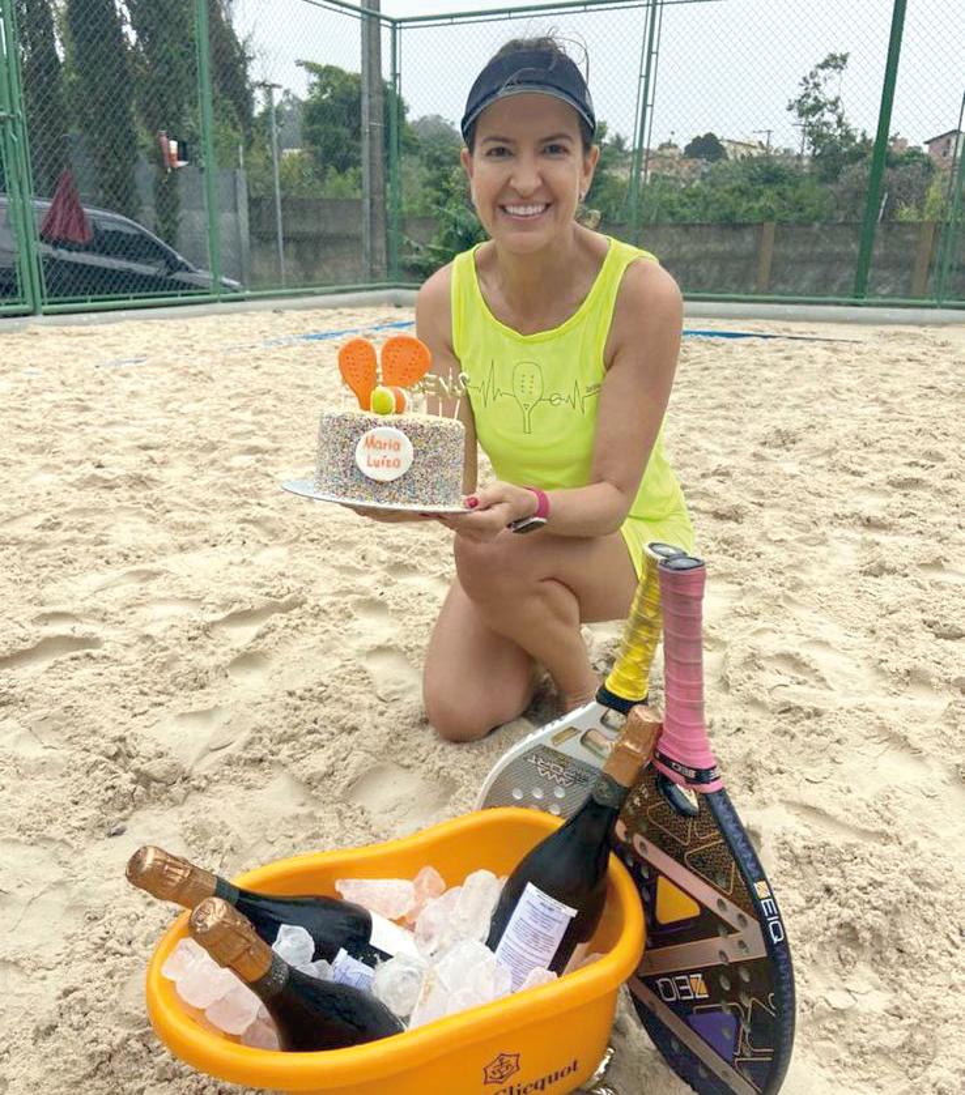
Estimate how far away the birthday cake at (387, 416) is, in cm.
153.9
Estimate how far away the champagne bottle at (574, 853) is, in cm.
121.4
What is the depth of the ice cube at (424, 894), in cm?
136.7
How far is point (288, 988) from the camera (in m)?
1.119
